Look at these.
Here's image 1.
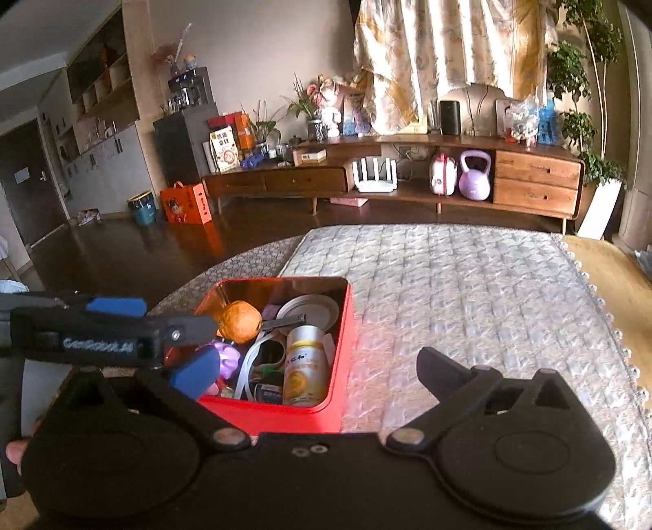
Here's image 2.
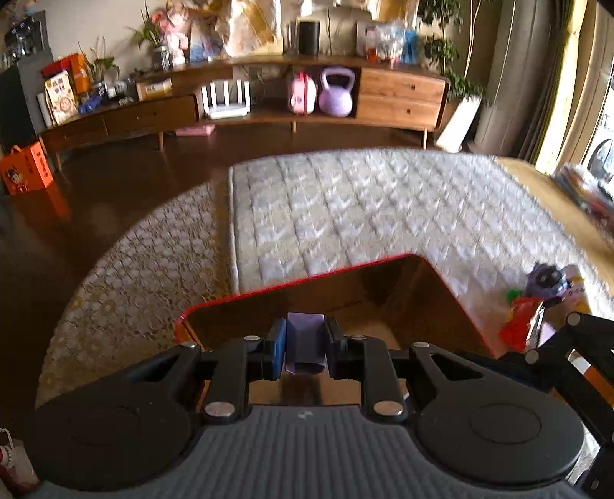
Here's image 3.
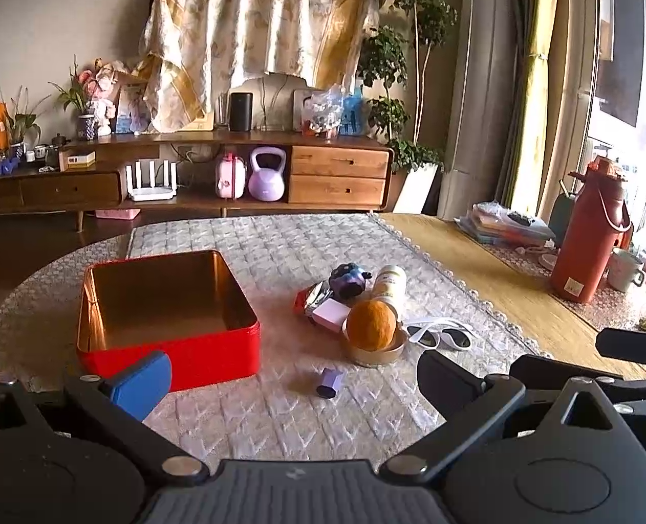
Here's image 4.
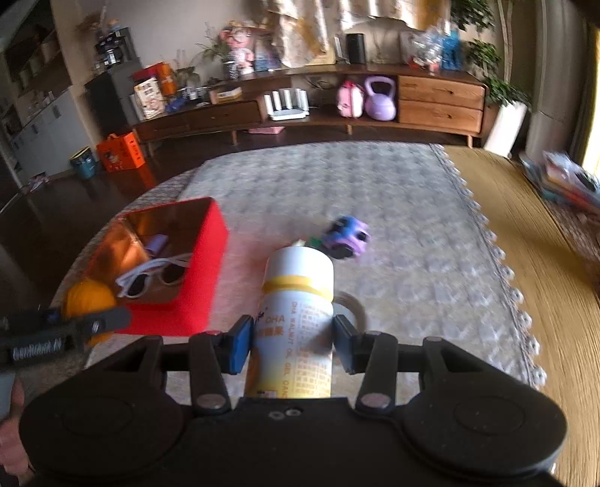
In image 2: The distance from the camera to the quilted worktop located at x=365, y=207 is 0.340 meters.
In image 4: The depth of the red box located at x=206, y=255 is 0.325 meters.
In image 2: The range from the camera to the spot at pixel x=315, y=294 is 0.203 meters.
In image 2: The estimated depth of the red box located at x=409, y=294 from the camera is 0.226 meters.
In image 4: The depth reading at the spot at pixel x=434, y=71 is 1.190 meters.
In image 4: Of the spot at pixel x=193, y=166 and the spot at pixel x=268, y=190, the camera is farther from the spot at pixel x=193, y=166.
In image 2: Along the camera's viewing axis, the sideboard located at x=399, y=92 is 1.292 meters out.
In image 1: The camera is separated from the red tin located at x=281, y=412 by 0.222 meters.
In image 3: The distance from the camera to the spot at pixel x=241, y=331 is 0.349 meters.
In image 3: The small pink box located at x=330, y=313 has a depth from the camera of 0.466 meters.
